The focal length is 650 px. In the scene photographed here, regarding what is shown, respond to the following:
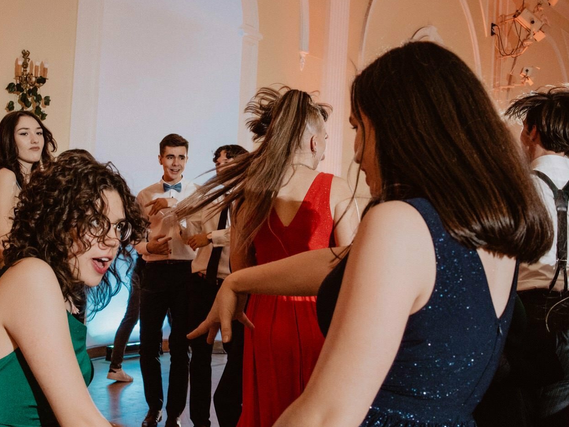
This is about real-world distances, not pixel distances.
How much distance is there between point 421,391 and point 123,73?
5.76 metres

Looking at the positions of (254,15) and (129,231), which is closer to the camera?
(129,231)

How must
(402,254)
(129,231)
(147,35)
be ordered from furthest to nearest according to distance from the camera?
(147,35) → (129,231) → (402,254)

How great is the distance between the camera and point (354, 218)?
2.36 m

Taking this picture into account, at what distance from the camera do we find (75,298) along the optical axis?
54.8 inches

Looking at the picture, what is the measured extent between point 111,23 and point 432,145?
18.5 feet

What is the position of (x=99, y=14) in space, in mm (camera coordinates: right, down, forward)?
(-1452, -1565, 5033)

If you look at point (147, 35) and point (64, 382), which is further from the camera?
point (147, 35)

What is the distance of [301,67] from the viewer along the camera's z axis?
7.03 metres

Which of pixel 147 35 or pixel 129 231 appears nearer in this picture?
pixel 129 231

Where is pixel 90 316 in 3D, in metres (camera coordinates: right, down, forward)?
(-0.47, 0.25, 1.54)

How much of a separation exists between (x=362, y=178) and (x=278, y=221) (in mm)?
4824

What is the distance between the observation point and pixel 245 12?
21.2 ft

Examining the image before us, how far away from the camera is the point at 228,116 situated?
278 inches

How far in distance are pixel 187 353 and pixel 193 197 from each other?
1667 millimetres

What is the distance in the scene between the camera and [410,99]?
103 centimetres

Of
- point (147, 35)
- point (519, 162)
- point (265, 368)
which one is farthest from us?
point (147, 35)

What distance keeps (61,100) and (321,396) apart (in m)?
4.42

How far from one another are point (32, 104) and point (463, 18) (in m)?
7.26

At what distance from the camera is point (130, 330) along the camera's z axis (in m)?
4.90

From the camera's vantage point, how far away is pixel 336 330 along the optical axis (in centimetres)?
86

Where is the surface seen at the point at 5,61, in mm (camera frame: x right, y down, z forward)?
(-1960, -1067, 4439)

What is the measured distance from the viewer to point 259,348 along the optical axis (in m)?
2.18
